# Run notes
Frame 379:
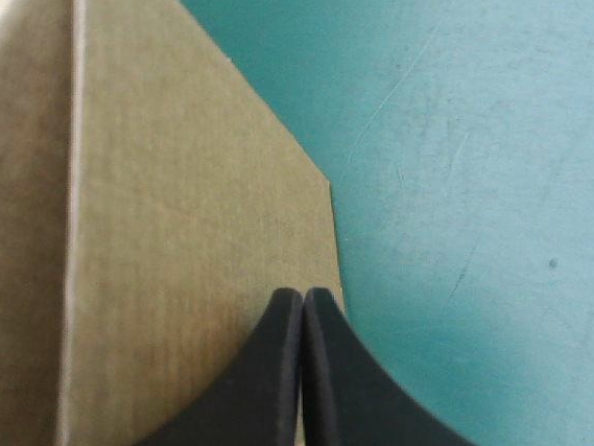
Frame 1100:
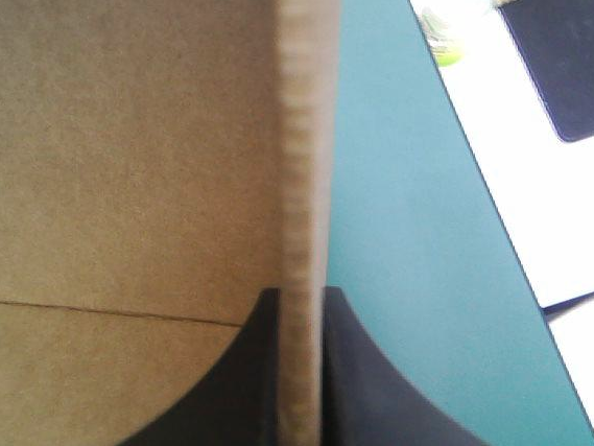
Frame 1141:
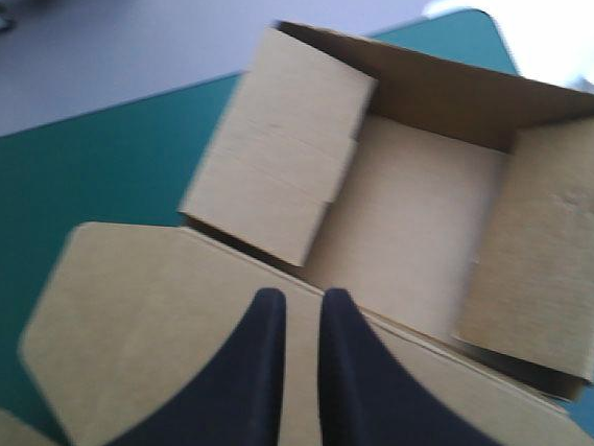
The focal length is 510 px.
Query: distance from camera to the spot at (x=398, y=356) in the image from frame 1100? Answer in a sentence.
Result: From the lens, the spot at (x=398, y=356) in the image from frame 1100 is about 0.339 meters away.
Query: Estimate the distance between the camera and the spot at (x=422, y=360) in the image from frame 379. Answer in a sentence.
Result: Looking through the camera, the spot at (x=422, y=360) in the image from frame 379 is about 0.233 meters away.
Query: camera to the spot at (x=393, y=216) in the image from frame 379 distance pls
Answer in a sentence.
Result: The spot at (x=393, y=216) in the image from frame 379 appears at a camera distance of 0.243 meters.
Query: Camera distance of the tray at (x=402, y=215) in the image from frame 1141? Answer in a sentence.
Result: Measured from the camera, the tray at (x=402, y=215) in the image from frame 1141 is 0.470 meters away.
